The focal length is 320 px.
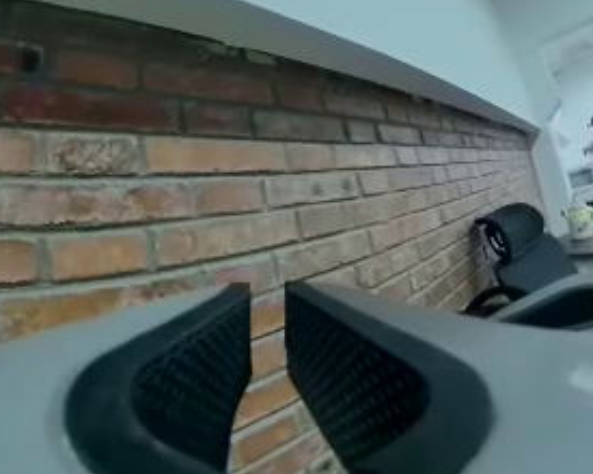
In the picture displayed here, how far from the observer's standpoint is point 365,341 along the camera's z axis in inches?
3.06

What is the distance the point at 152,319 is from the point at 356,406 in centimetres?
5.9

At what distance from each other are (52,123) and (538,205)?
8.607 feet

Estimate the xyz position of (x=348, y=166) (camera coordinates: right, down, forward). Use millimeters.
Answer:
(105, -135, 640)

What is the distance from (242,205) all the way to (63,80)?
29.1cm

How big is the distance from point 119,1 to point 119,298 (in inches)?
13.50

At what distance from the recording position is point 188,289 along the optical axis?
1.328ft

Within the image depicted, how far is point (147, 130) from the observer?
1.217ft

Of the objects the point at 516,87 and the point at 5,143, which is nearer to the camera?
the point at 5,143

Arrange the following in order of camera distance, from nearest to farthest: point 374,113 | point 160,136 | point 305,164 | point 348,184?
1. point 160,136
2. point 305,164
3. point 348,184
4. point 374,113

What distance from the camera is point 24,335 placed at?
277 millimetres

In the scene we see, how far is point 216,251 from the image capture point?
1.419ft

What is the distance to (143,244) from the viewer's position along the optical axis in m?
0.367

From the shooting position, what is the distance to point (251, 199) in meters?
0.476

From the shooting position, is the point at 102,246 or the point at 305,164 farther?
the point at 305,164

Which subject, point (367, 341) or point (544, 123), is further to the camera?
point (544, 123)

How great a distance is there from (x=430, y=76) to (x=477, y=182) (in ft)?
2.048

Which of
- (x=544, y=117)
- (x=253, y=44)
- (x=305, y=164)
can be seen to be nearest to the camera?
(x=253, y=44)

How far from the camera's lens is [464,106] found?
1.045 metres

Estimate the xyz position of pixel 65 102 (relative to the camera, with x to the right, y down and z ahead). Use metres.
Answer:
(-0.270, -0.141, 0.300)

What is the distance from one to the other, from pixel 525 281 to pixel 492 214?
9.21 inches

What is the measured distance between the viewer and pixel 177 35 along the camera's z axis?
39.7 cm

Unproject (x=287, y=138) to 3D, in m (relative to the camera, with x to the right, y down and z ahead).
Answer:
(-0.013, -0.164, 0.535)
